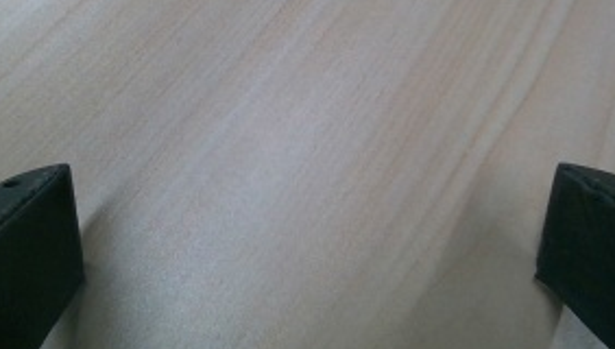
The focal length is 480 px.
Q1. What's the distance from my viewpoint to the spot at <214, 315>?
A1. 0.095 meters

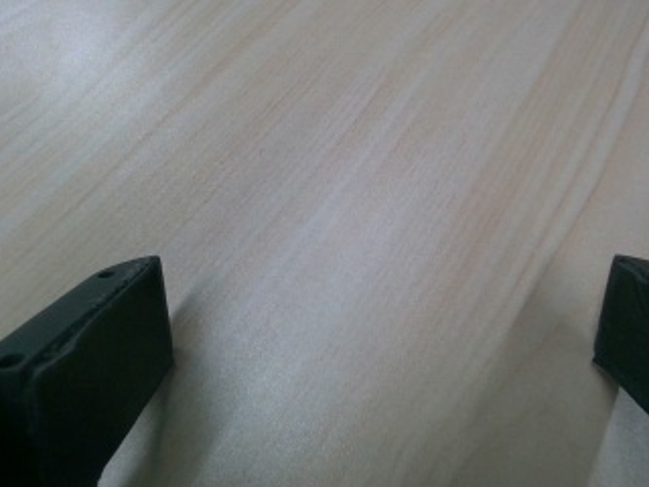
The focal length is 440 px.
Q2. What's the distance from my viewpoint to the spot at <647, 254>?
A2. 0.107 meters

